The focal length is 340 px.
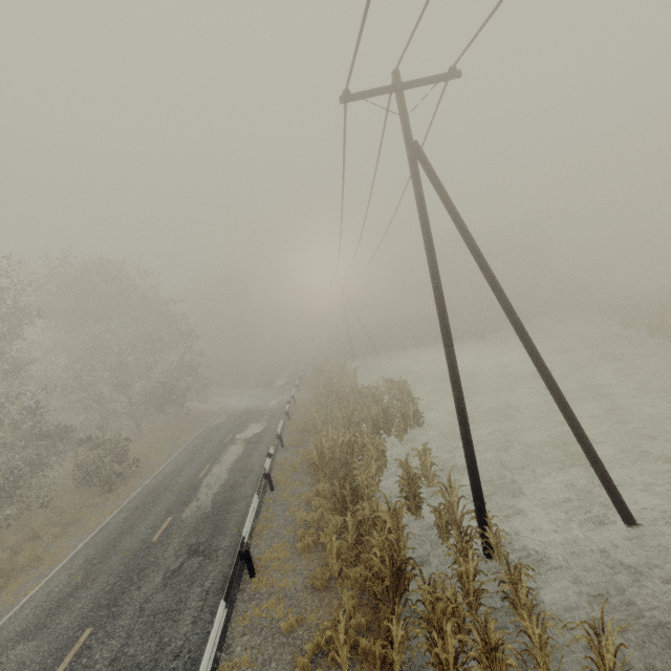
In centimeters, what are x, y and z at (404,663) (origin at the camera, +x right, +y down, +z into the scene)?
(139, 663, 679)

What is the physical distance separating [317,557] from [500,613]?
4.97m

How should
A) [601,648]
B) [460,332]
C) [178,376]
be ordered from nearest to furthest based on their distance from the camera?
[601,648] < [178,376] < [460,332]

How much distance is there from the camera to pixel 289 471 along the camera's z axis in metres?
16.3

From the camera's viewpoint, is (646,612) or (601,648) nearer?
(601,648)

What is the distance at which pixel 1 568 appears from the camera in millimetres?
12617

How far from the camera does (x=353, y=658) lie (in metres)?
6.33

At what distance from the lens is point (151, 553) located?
38.4ft

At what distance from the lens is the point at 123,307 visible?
30.2 m

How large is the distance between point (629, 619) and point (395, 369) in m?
31.3

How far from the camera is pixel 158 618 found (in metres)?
8.77

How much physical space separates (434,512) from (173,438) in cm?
2447

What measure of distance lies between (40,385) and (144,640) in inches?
1160

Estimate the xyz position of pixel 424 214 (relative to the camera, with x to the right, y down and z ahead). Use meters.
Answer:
(2.19, -2.99, 8.30)

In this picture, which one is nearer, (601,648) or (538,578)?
(601,648)

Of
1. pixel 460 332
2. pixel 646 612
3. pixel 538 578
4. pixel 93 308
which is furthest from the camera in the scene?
pixel 460 332

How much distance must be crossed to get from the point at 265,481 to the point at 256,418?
11828 millimetres

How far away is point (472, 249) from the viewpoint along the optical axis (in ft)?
27.5

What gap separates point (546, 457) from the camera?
13.1m

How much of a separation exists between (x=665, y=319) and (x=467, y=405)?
55.2 ft

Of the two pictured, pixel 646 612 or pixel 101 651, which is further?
pixel 101 651

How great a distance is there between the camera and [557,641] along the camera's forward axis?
659 cm
